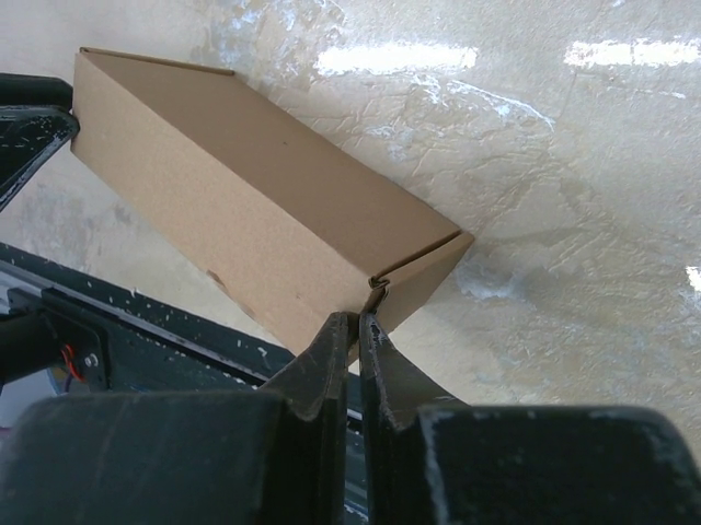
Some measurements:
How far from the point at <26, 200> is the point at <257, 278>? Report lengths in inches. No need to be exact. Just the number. 17
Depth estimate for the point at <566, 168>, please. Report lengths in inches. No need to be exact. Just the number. 7
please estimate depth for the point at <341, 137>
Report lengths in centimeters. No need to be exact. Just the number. 24
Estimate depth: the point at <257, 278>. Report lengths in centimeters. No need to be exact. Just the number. 17
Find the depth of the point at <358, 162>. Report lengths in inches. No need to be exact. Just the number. 9
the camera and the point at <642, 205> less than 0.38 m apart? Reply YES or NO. YES
